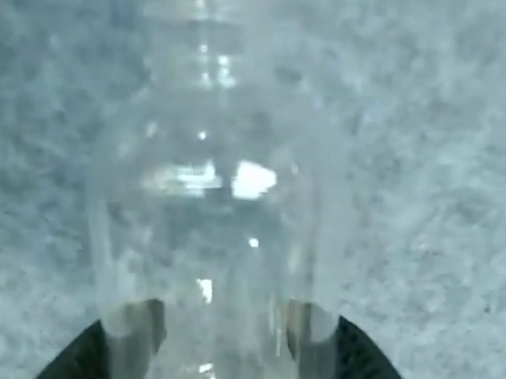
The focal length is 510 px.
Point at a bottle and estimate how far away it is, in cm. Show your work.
Position in the image: (203, 196)
Opposite edges: (92, 237), (316, 210)
Apparent size = √((316 − 92)² + (237 − 210)²) = 226 px
Actual size ≈ 5.2 cm
Depth = focal length × actual size ÷ apparent size = 510 × 5.2 ÷ 226 = 11.7 cm
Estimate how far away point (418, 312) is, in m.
0.129
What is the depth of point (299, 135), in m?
0.106
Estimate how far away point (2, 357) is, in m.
0.138
